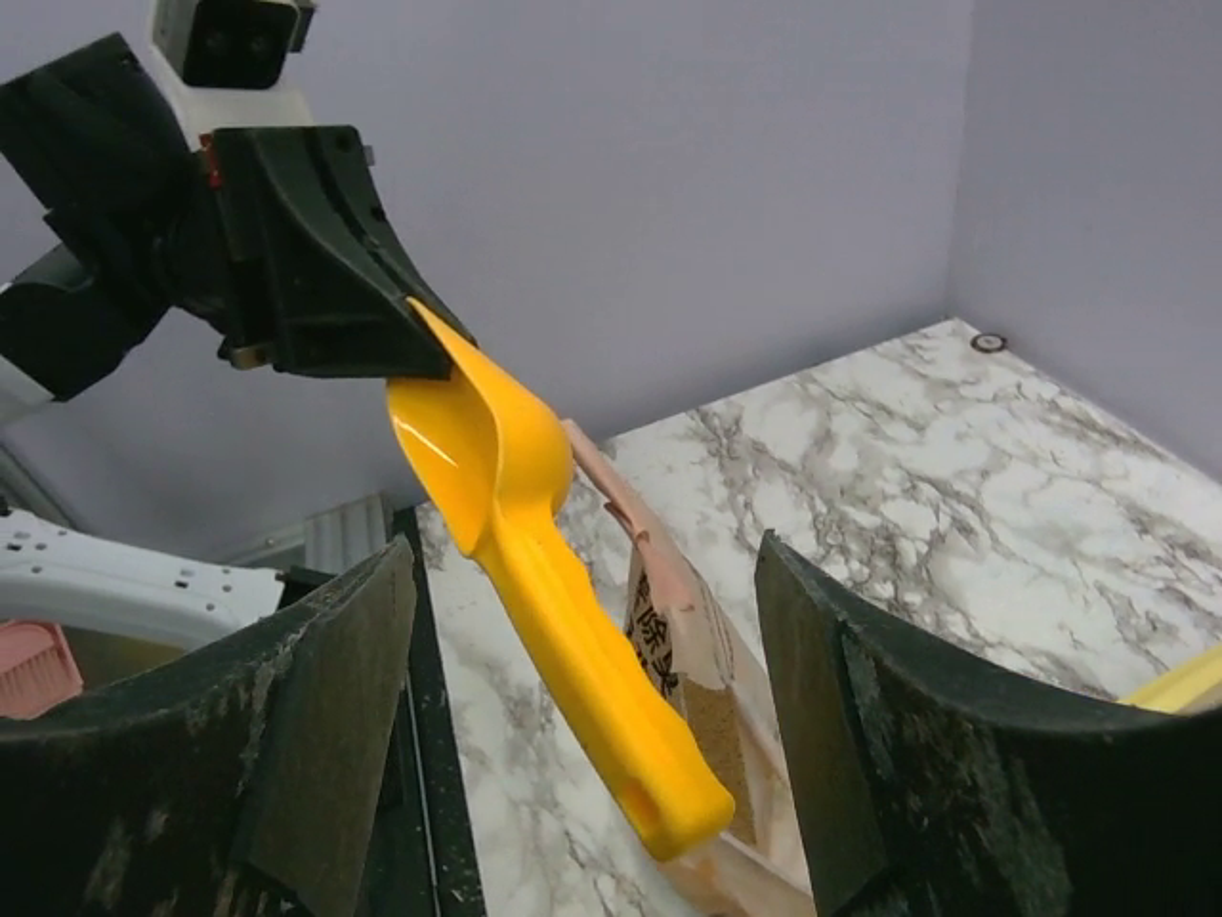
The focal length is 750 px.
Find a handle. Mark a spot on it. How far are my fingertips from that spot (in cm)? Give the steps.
Where the fingertips would meet: pixel (585, 562), depth ≈ 14.9 cm
Handle: pixel (638, 744), depth ≈ 19.5 cm
Forward = object depth - fingertip depth = 19.5 - 14.9 = 4.6 cm
Right of the fingertips ≈ 1.2 cm
Down from the fingertips ≈ 5.4 cm
Distance = √(forward² + right² + down²) = √(4.6² + 1.2² + 5.4²) = 7.2 cm
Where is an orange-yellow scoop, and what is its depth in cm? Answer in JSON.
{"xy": [499, 511], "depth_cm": 23.7}
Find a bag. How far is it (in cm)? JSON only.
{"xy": [749, 874], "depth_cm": 35.1}
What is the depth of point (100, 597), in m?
0.51
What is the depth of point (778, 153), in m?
0.79
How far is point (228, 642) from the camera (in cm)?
9.8
